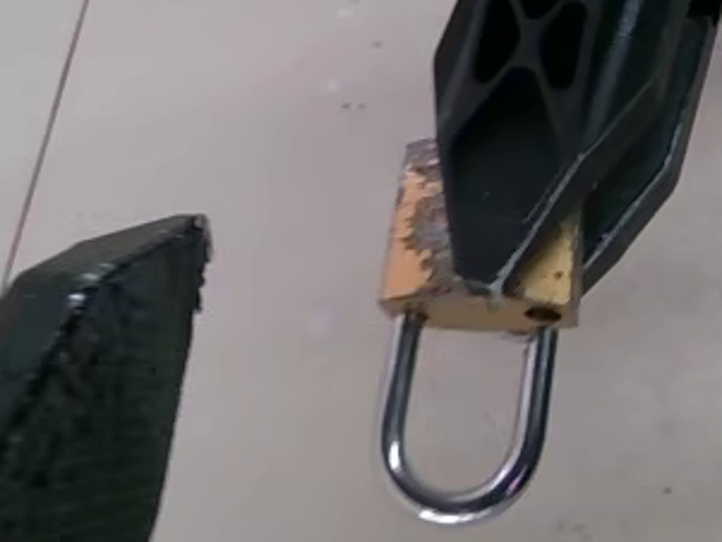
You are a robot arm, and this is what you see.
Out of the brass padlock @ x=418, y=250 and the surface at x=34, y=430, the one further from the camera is the brass padlock @ x=418, y=250.
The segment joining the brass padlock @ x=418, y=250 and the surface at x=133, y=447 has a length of 4 cm.
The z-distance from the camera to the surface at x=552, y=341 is 12 cm.
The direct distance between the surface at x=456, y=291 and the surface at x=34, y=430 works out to 5 cm.
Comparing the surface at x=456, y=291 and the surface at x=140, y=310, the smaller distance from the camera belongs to the surface at x=140, y=310.
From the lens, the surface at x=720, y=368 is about 23 cm away.
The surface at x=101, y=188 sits 31 cm from the camera.
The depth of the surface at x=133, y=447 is 8 cm.
